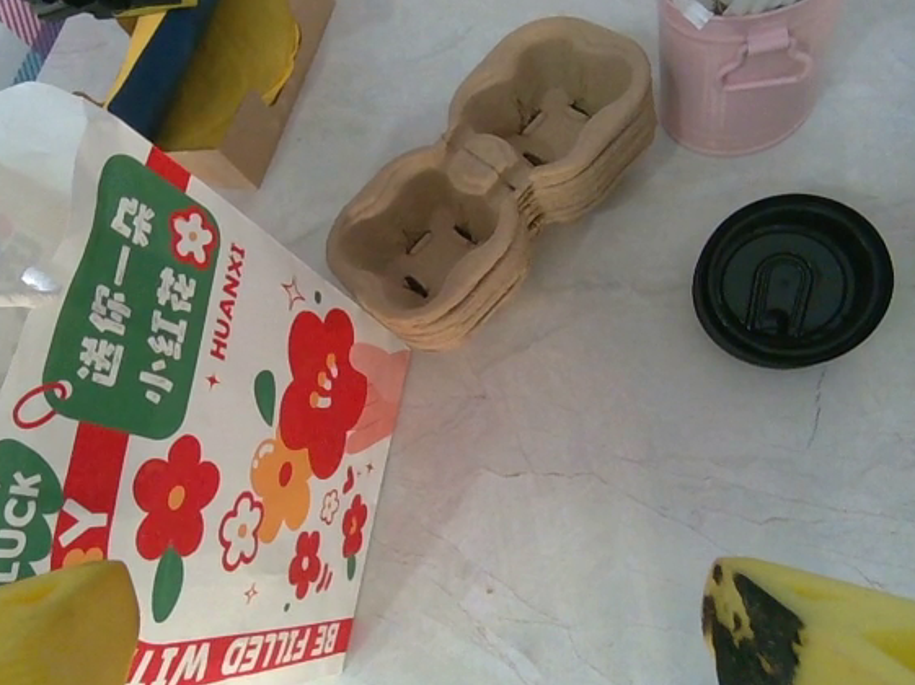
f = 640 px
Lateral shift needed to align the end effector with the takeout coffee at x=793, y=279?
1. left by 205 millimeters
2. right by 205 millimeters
2
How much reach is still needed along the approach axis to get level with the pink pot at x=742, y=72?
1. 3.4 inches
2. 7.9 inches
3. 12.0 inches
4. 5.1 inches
3
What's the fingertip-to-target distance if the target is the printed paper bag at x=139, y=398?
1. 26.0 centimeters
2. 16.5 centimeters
2
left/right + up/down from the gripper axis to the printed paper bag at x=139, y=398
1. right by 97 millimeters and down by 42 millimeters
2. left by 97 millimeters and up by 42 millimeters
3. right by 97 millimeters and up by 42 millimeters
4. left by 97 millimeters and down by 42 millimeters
4
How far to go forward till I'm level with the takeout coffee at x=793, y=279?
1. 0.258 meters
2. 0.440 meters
1
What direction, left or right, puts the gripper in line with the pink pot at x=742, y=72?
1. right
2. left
1
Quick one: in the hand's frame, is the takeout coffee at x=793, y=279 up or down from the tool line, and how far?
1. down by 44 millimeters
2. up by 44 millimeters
1
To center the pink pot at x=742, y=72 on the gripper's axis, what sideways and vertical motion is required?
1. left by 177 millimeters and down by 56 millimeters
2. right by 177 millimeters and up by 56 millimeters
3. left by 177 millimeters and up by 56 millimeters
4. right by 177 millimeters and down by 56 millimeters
2
